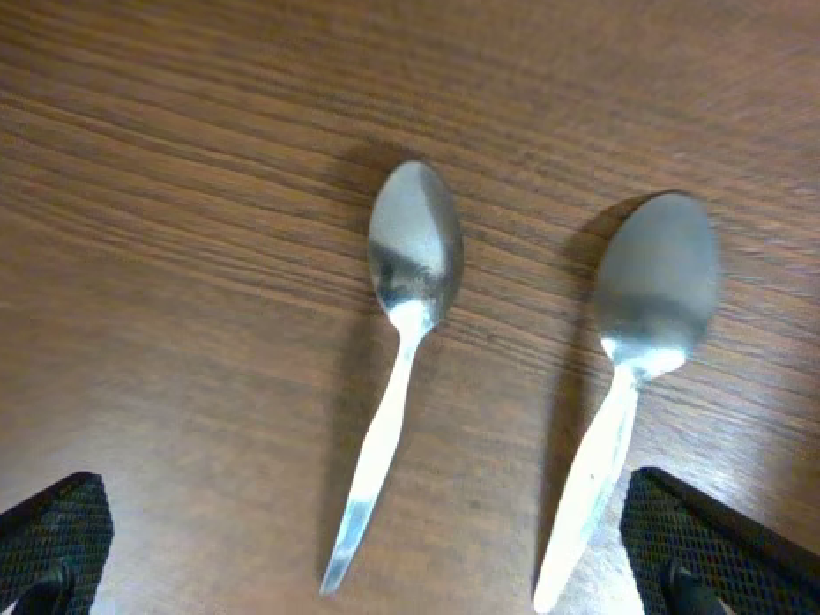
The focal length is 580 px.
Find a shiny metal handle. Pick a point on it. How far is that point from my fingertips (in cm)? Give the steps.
Where the fingertips would meet: at (364, 501), depth ≈ 9.5 cm
Shiny metal handle: at (598, 462), depth ≈ 15.4 cm
Forward = object depth - fingertip depth = 15.4 - 9.5 = 5.9 cm
Right of the fingertips ≈ 6.3 cm
Down from the fingertips ≈ 1.1 cm
Distance = √(forward² + right² + down²) = √(5.9² + 6.3² + 1.1²) = 8.7 cm
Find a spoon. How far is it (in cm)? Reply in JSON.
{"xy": [656, 279], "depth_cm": 13.8}
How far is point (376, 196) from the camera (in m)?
0.151
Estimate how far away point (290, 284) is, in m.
0.159
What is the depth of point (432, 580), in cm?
18.3
